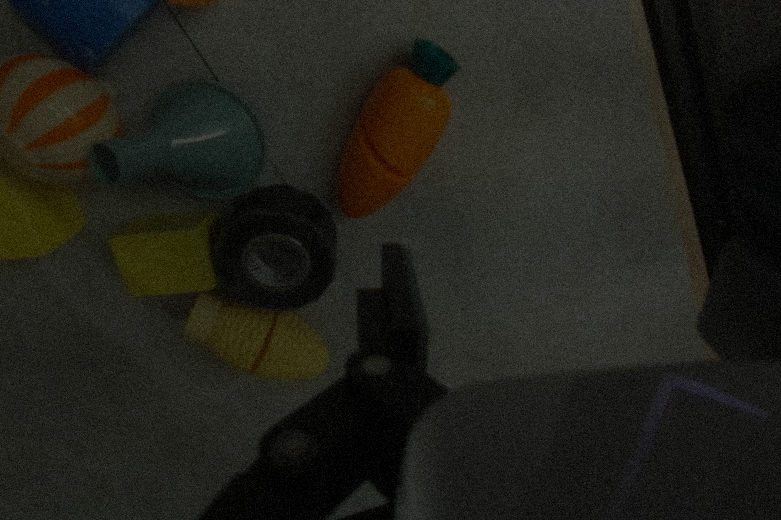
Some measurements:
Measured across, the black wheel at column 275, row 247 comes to 53 mm.
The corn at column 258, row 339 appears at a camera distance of 267 mm.
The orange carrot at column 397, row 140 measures 34 mm across.
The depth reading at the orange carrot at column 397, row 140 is 215 mm.
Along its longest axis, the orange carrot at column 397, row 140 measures 80 mm.
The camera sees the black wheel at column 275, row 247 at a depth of 244 mm.
